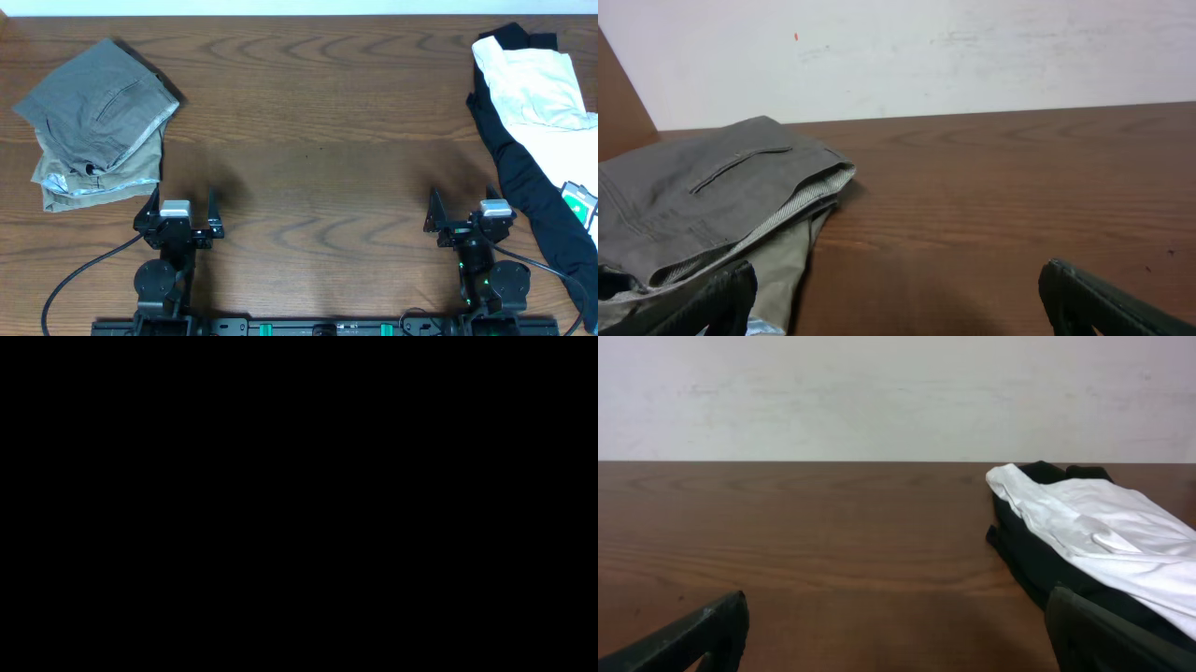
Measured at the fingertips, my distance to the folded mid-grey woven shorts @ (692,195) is 31.7 centimetres.
